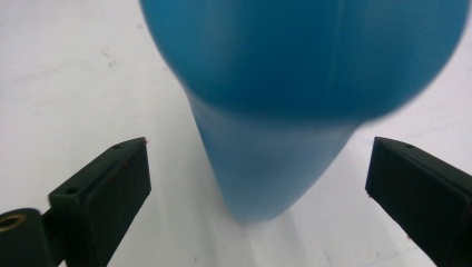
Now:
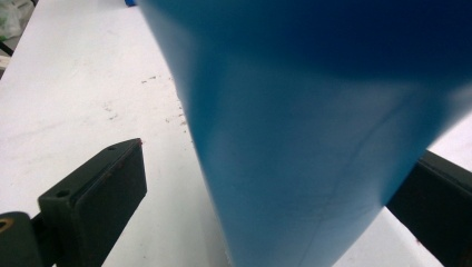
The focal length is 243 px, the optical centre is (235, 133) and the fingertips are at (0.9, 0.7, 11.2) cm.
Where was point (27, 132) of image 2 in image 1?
[29, 75]
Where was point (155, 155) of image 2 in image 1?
[155, 102]
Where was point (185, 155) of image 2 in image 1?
[183, 104]
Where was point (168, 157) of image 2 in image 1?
[167, 105]
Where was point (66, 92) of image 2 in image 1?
[60, 34]
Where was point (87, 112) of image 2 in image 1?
[85, 57]
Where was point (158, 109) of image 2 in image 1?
[156, 57]
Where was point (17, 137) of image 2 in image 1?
[20, 80]
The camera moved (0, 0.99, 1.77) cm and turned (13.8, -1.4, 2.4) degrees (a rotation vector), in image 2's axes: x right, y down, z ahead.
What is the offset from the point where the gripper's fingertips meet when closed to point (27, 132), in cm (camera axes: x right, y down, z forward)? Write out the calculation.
Same point in image 1: (29, 75)
Lens distortion: small
With the camera's turn undone = (29, 75) rotated by (-13.8, 1.4, -2.4) degrees = (43, 143)
Disparity in x = 43 - 27 = 16 px
Pixels from centre = 43 - 235 = -192 px
Depth = (focal length * move right - pixels from centre * move ahead) / disparity = (243 * 0 - (-192) * 1.77) / 16 = (0 - (-339.84)) / 16 = 339.84 / 16 = 21.2 cm
Right of the camera: about -18.4 cm
Down from the camera: about 0.0 cm
From the fingertips = (right, down, depth) - fingertips = (-18.4, 0.0, 21.2) - (0.9, 0.7, 11.2) = (-19.3, -0.7, 10.0) cm
If I closed now, would that point be between the fingertips? no
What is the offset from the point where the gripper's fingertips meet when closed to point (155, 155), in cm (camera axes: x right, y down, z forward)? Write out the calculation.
Same point in image 1: (155, 102)
Lens distortion: small
With the camera's turn undone = (155, 102) rotated by (-13.8, 1.4, -2.4) degrees = (162, 164)
Disparity in y = 164 - 155 = 9 px, too small to triangulate
Estimated depth: about 19.5 cm
Right of the camera = (x - centre x) * depth / focal length = (155 - 235) * 19.5 / 243 = -6.4 cm
Down from the camera = (y - centre y) * depth / focal length = (155 - 133) * 19.5 / 243 = 1.8 cm
From the fingertips = (right, down, depth) - fingertips = (-6.4, 1.8, 19.5) - (0.9, 0.7, 11.2) = (-7.3, 1.1, 8.3) cm
If I closed now, would that point be between the fingertips? no
